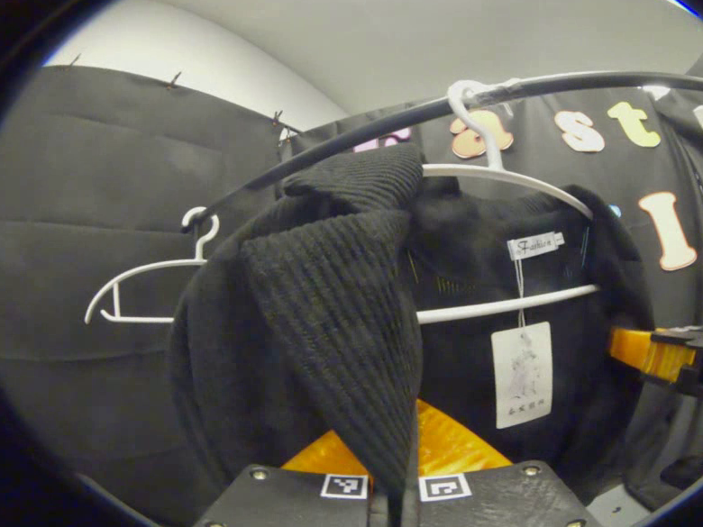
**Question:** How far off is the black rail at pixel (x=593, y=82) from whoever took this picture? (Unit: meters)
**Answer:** 0.133 m.

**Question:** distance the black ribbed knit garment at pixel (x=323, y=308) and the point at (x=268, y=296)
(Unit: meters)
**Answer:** 0.015 m.

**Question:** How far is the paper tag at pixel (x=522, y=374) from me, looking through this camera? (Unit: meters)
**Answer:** 0.196 m.

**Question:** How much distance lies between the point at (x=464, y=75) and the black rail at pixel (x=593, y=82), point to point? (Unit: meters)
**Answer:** 2.782 m.

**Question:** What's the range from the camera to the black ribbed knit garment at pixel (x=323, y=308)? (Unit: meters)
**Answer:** 0.075 m.

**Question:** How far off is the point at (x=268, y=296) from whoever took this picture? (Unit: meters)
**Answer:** 0.072 m.

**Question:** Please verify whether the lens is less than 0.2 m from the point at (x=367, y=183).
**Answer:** Yep.

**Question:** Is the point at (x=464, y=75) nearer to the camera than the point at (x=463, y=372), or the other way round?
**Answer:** The point at (x=463, y=372).

